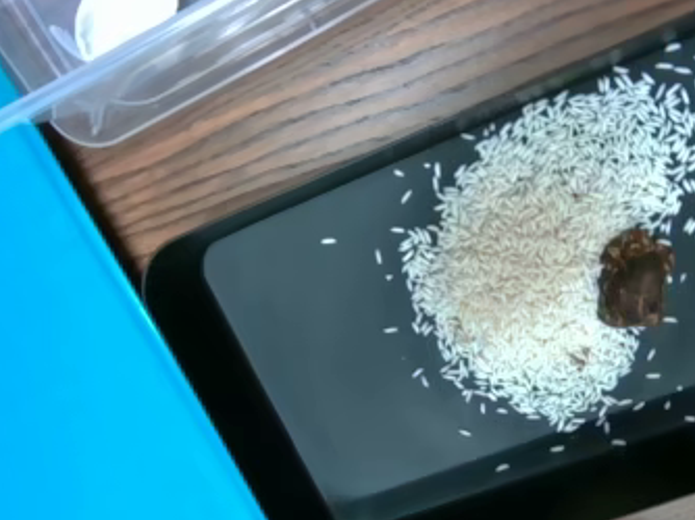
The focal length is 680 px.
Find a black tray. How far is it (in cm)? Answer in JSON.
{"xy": [400, 498], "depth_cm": 35.0}
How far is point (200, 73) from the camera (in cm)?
28.1
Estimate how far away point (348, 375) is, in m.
0.326
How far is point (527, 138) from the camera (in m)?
0.284
